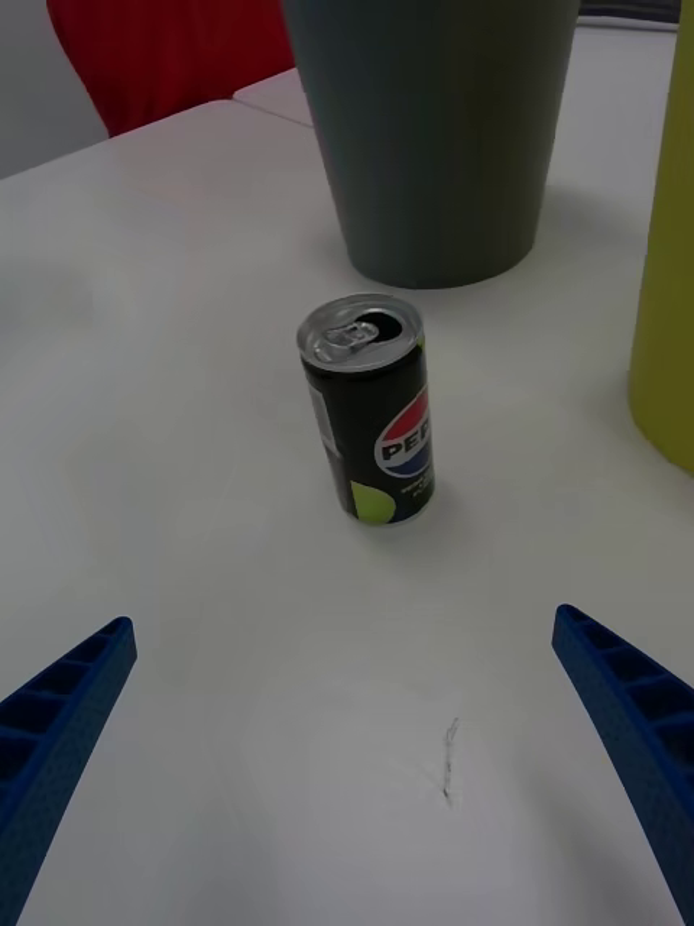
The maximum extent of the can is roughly 10.8 cm.
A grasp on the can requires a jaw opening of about 4.8 cm.
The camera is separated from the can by 21.5 cm.
